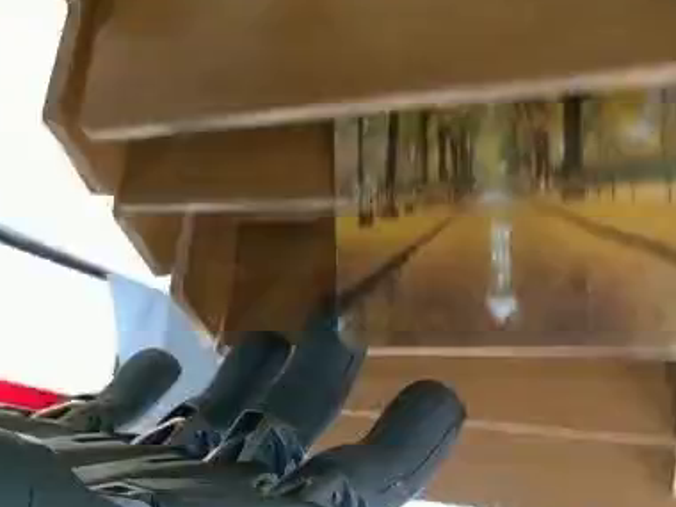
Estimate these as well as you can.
In this image, the depth of the card at 518,225 is roughly 12.7 centimeters.
Depth-wise, of point 356,178 and point 541,13, the nearer is point 541,13.
Point 641,299 has a depth from the camera of 12.0 centimeters.
Taking depth into account, point 541,13 and the card at 518,225 are 3.4 centimeters apart.
The camera sees point 660,105 at a depth of 12.0 centimeters.
In camera coordinates, point 566,232 has a depth of 12.4 centimeters.
